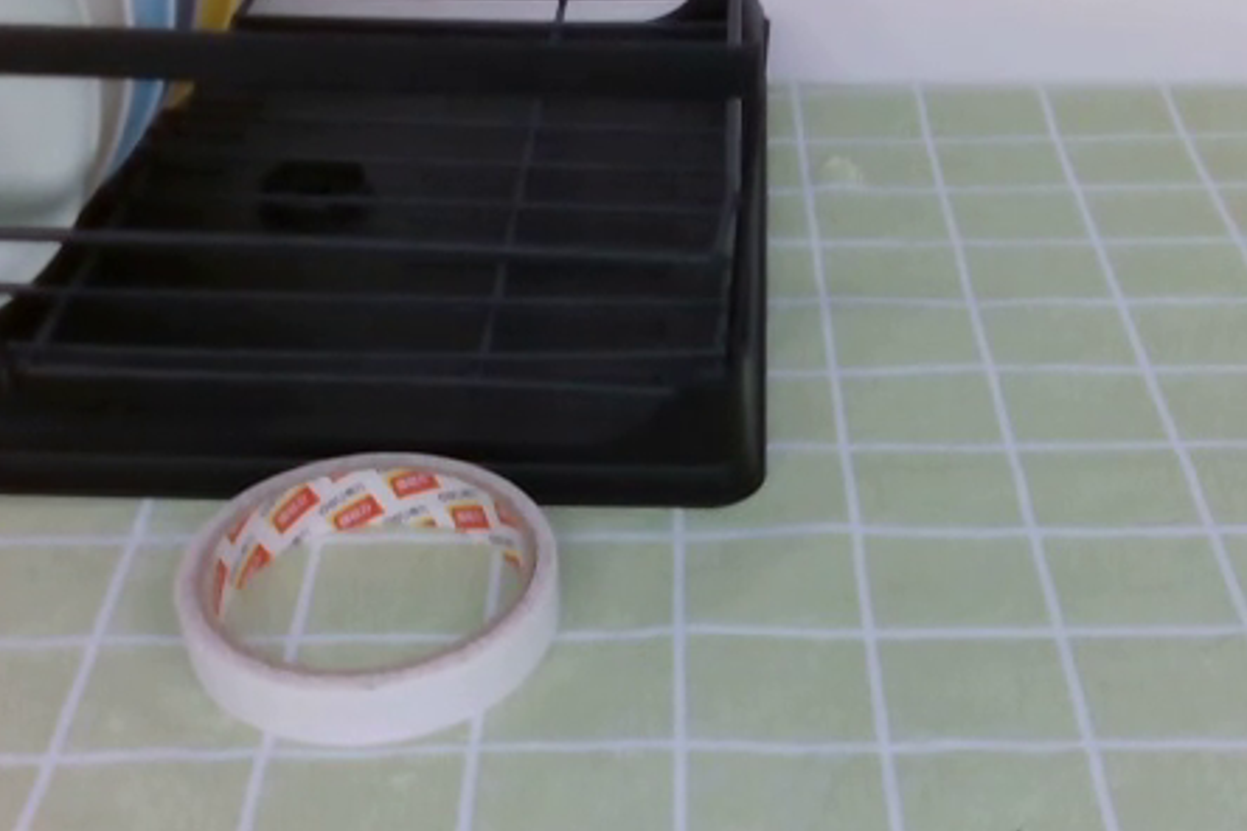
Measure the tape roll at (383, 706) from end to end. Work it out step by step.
Physical span ≈ 8.5 cm
Opposite edges: (180, 632), (556, 569)
Apparent span = √((556 − 180)² + (632 − 569)²) = 381 px
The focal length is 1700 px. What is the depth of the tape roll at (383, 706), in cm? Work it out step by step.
Distance = focal length × physical span ÷ apparent span = 1700 × 8.5 ÷ 381 = 37.9 cm
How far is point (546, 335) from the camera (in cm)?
46.6
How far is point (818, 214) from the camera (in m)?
0.56
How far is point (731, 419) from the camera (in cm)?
44.0
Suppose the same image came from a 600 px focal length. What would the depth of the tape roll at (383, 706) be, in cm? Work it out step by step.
Distance = focal length × physical span ÷ apparent span = 600 × 8.5 ÷ 381 = 13.4 cm
